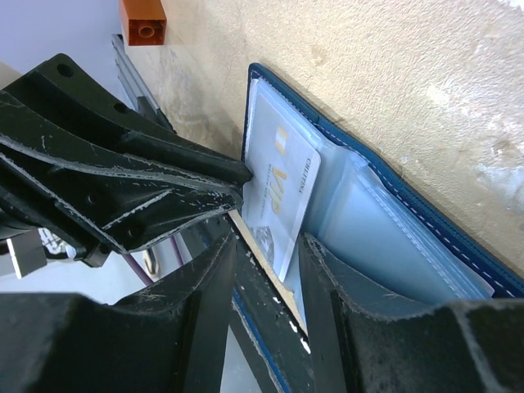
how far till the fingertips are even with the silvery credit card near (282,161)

2.3 cm

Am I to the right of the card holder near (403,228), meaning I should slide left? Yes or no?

No

